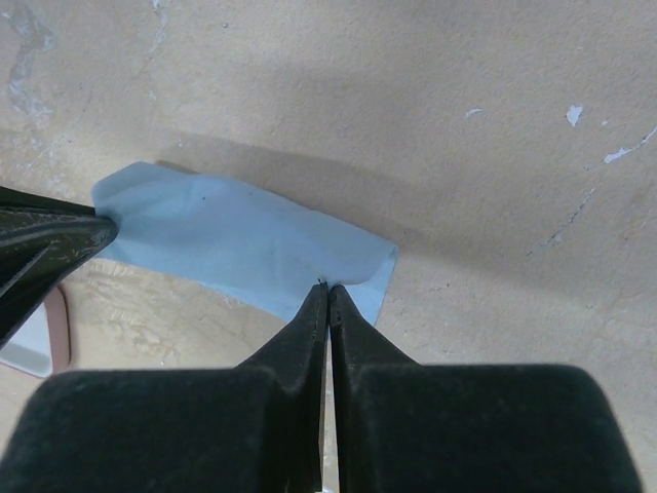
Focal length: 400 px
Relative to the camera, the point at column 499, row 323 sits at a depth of 18.1cm.
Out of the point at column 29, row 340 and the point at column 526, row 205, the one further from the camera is the point at column 29, row 340.
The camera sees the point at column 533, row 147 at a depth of 15.8cm.
